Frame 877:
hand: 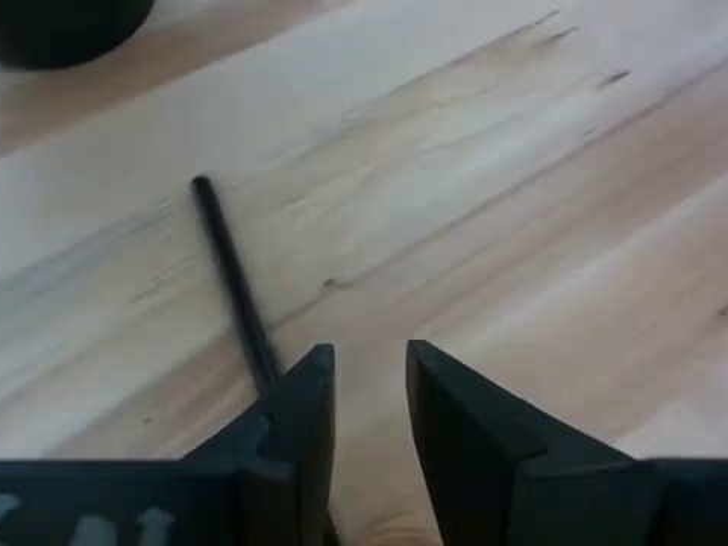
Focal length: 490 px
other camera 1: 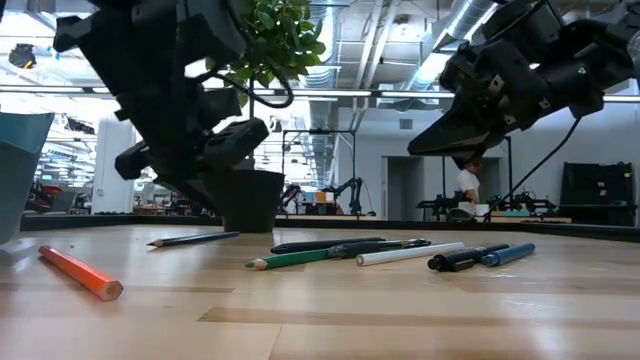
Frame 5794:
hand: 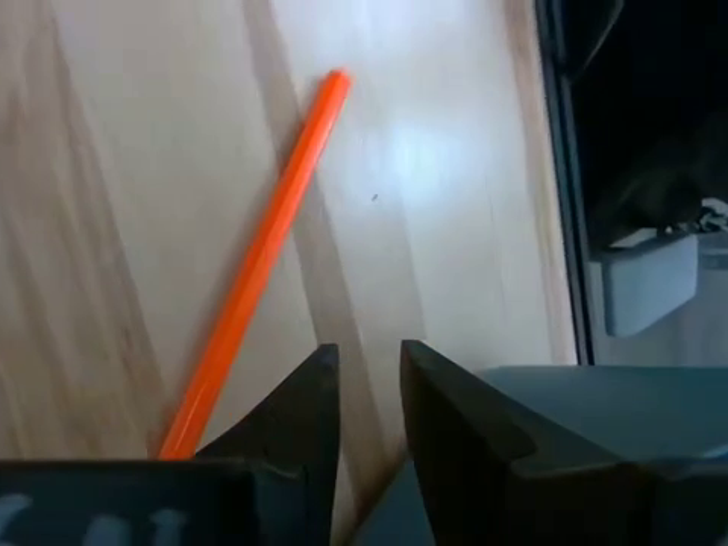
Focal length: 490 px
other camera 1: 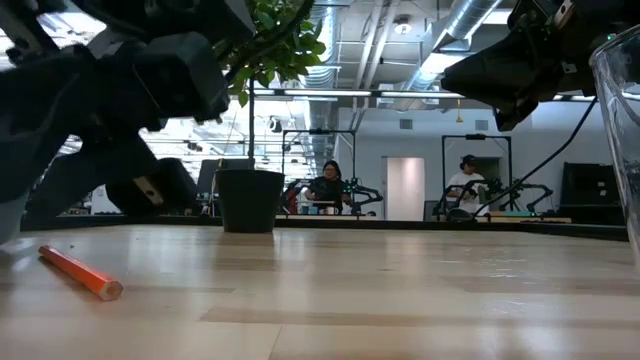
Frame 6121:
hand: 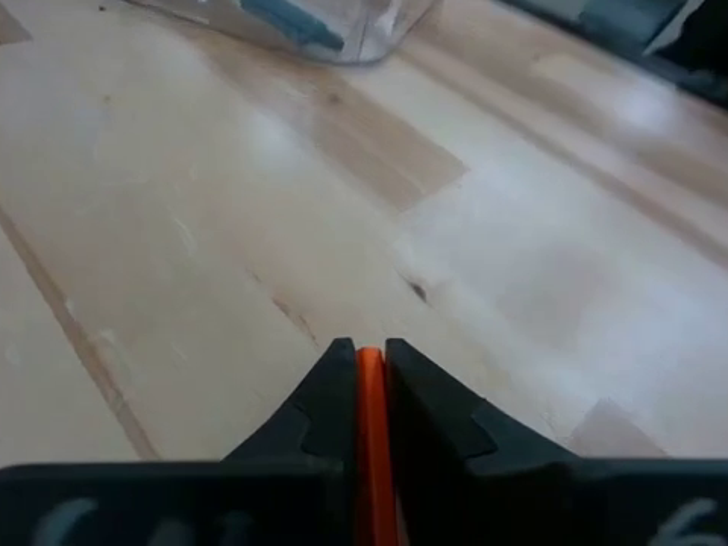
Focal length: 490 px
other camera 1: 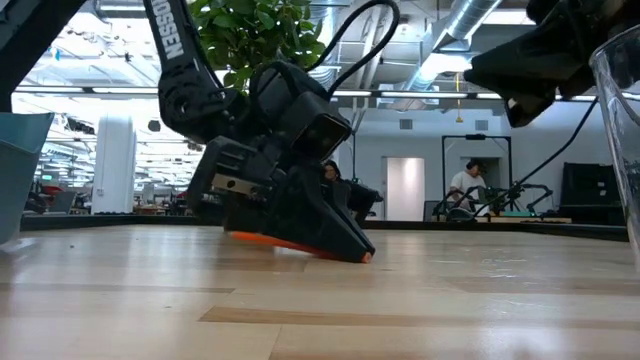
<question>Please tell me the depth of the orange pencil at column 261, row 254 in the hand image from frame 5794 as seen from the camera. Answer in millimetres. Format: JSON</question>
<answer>{"value_mm": 126}</answer>
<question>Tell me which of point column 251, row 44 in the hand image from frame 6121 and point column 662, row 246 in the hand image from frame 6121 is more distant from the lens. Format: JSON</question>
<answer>{"value": "point column 251, row 44 in the hand image from frame 6121"}</answer>
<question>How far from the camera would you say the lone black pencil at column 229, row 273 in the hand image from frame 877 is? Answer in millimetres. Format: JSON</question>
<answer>{"value_mm": 147}</answer>
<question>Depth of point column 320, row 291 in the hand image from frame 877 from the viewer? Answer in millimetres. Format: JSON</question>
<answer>{"value_mm": 149}</answer>
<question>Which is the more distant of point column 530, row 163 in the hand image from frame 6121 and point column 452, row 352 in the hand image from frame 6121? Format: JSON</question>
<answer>{"value": "point column 530, row 163 in the hand image from frame 6121"}</answer>
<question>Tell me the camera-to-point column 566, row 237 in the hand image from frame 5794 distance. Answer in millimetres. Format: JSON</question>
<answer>{"value_mm": 244}</answer>
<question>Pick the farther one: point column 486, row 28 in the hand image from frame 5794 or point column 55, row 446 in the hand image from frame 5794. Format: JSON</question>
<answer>{"value": "point column 486, row 28 in the hand image from frame 5794"}</answer>
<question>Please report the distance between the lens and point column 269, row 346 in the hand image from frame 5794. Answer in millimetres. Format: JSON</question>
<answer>{"value_mm": 132}</answer>
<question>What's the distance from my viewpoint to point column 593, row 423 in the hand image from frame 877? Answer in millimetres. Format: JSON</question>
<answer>{"value_mm": 141}</answer>
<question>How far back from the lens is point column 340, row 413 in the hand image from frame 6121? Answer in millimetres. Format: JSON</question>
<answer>{"value_mm": 70}</answer>
